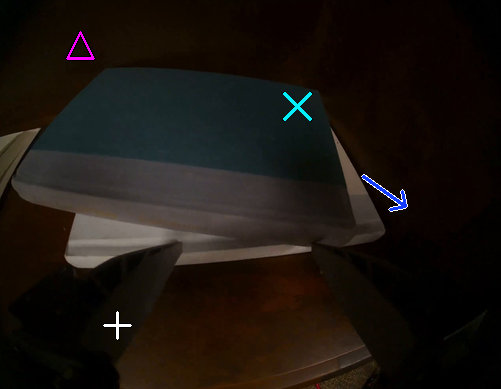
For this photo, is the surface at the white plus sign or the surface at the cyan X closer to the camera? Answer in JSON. {"answer": "surface at the white plus sign"}
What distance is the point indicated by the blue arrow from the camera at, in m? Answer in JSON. {"answer_m": 0.127}
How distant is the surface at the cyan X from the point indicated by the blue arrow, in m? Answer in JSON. {"answer_m": 0.116}
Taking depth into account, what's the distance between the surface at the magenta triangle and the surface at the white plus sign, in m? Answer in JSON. {"answer_m": 0.264}
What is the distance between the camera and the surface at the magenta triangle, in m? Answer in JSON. {"answer_m": 0.149}
